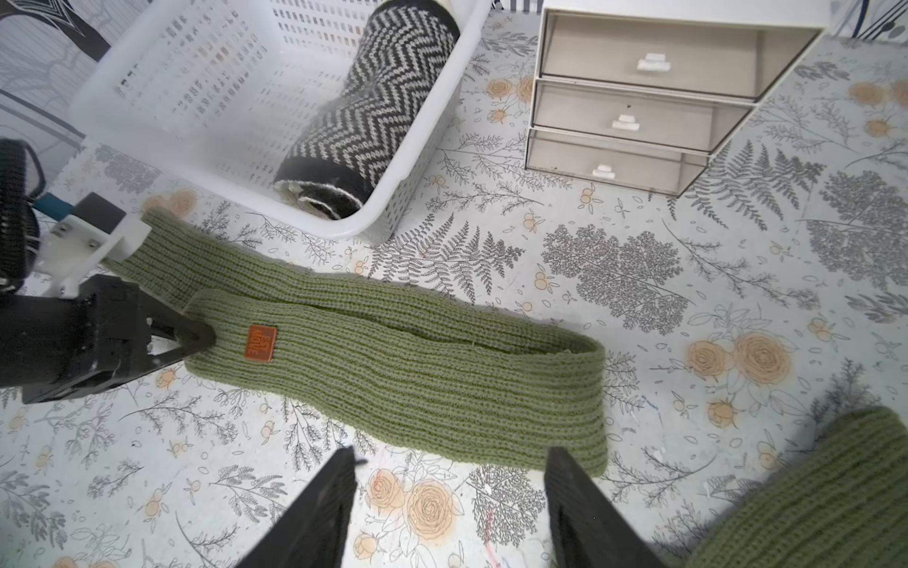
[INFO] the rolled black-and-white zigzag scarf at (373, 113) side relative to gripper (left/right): left
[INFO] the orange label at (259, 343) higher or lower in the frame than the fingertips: higher
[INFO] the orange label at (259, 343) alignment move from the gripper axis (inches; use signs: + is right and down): (-7.5, 4.1)
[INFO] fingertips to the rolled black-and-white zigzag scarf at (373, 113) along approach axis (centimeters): 22.1
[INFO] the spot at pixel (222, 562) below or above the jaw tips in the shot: below
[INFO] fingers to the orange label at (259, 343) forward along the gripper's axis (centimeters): 19.5
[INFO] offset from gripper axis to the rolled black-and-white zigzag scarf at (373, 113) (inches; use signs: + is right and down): (-2.5, -3.5)
